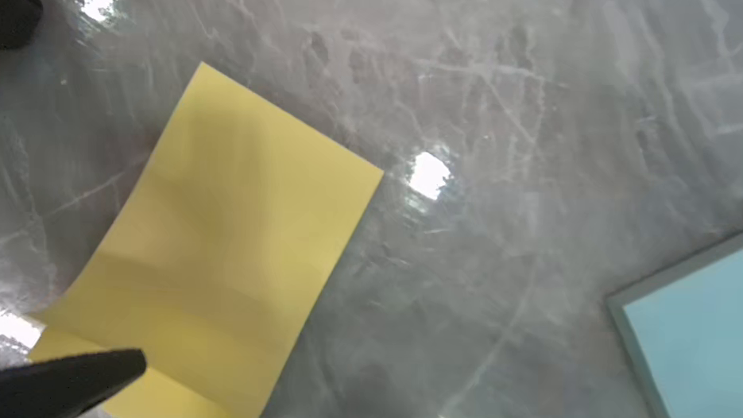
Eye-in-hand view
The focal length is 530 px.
**A puck slides from the creased yellow page horizontally toward the right border of the image. Will it go over the image's central vertical line? Format: JSON**
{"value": "yes"}

**Would rotating the camera to the right push the creased yellow page further from the centre of view? Format: JSON**
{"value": "yes"}

